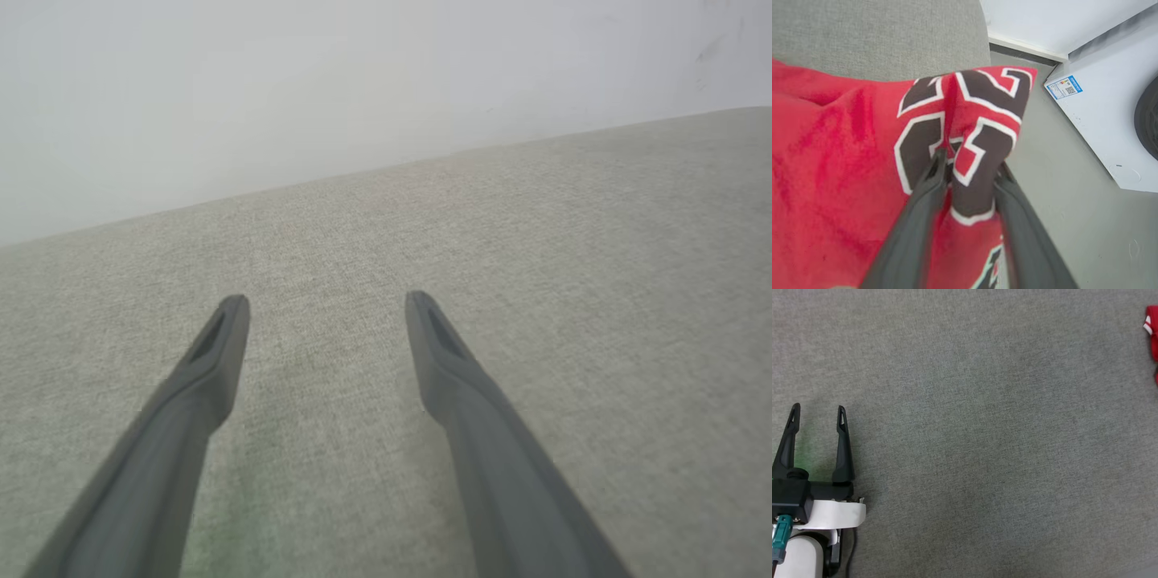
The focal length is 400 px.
What distance separates pixel (51, 133) from the camera, in cm? Round it. Just the number.
36

Estimate how far from the lens pixel (473, 430) is. In cm, please. Round it. Just the number.
7

i need the depth for the pale wall at pixel (235, 97)
In cm, please. Round it. Just the number.
40

camera to pixel (157, 439) distance pls
In cm, please. Round it. Just the number.
7

